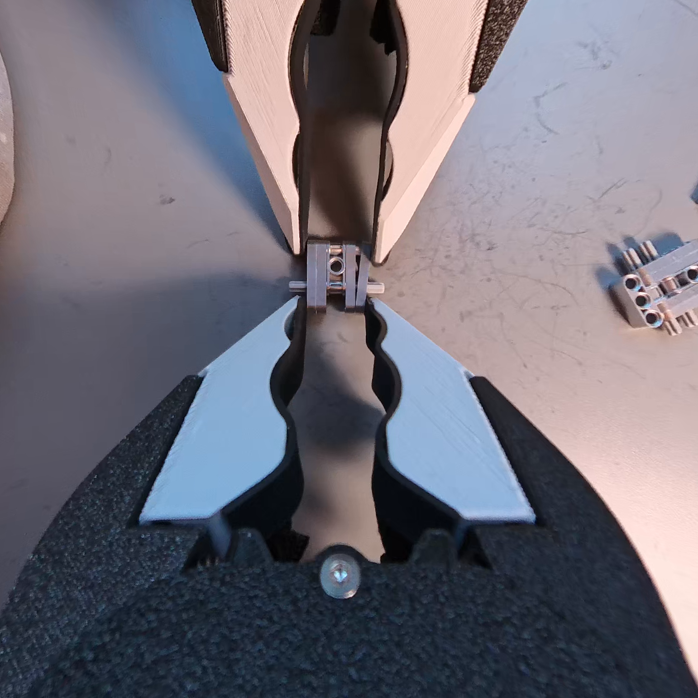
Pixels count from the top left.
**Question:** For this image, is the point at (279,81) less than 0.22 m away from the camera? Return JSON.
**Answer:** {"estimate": true}

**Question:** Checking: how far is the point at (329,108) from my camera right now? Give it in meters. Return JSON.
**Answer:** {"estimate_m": 0.161}

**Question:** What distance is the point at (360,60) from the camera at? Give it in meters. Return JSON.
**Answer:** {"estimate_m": 0.162}

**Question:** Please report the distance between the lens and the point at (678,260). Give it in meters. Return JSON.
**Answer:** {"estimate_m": 0.151}

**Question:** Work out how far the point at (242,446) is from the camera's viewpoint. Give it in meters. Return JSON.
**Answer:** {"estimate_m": 0.076}

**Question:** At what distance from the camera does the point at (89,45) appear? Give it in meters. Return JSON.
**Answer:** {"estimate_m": 0.159}

